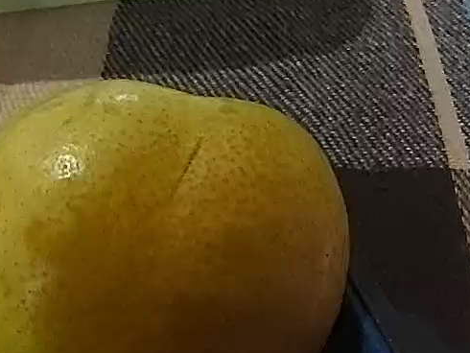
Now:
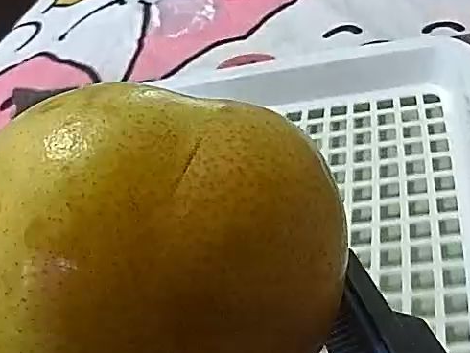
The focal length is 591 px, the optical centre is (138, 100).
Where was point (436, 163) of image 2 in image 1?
out of view
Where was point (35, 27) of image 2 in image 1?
out of view
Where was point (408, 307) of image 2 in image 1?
out of view
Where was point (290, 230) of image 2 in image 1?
on the gripper
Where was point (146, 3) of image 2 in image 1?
out of view
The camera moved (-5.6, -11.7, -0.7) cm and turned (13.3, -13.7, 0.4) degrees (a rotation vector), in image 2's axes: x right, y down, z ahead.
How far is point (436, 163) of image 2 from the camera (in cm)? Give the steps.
Match in image 1: out of view, so can't triangulate
Estimated depth ≈ 29.7 cm
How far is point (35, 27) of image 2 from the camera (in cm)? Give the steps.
Match in image 1: out of view, so can't triangulate
Estimated depth ≈ 77.1 cm
